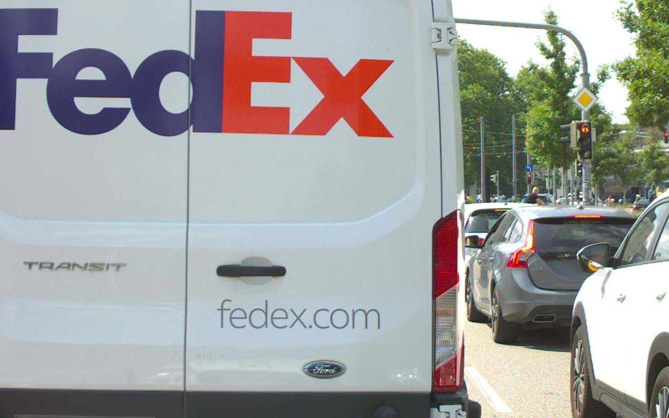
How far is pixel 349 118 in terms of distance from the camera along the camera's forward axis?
17.7 ft

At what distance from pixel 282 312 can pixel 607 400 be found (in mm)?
5093

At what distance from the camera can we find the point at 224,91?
5309 mm

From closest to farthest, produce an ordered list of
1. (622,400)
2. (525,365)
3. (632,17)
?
(622,400), (525,365), (632,17)

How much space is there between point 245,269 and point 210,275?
119 millimetres

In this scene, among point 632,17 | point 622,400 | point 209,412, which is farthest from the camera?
point 632,17

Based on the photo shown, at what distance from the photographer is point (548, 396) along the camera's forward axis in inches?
480

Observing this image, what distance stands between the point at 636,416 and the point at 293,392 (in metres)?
4.22

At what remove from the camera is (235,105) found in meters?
5.36

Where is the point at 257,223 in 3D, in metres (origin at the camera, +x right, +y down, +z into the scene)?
(-0.26, 0.05, 5.30)

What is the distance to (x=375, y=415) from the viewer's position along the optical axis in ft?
17.2

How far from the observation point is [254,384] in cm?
524

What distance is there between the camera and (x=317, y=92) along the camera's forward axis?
536 centimetres

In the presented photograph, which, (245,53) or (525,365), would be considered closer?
(245,53)

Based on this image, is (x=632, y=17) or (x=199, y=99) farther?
(x=632, y=17)

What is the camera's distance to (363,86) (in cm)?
536

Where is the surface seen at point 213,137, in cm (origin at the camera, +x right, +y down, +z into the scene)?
(-41, -24, 532)

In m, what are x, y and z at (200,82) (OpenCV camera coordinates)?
(-0.46, -0.43, 5.35)

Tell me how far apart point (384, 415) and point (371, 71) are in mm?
1182

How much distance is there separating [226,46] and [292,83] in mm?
261

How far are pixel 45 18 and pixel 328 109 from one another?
3.41 feet

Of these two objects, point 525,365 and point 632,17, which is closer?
point 525,365

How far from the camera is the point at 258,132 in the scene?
5.33m
